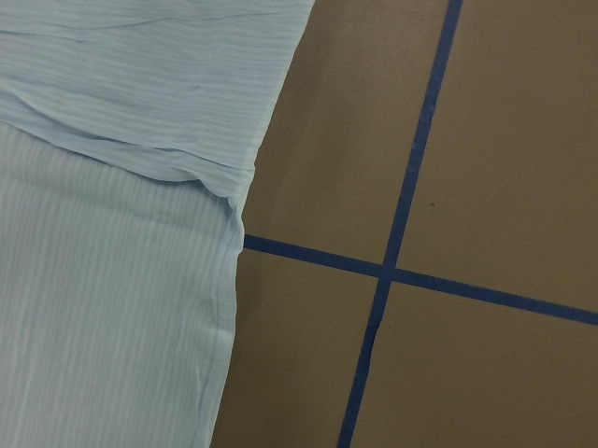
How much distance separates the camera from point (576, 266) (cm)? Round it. It's 33 centimetres away.
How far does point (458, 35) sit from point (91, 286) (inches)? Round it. The distance is about 12 inches.
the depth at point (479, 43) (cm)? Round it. 31 centimetres or so.
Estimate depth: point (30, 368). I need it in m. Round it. It's 0.30 metres away.
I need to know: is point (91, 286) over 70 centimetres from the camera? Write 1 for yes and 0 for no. 0
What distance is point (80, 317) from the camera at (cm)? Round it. That's 30 centimetres.
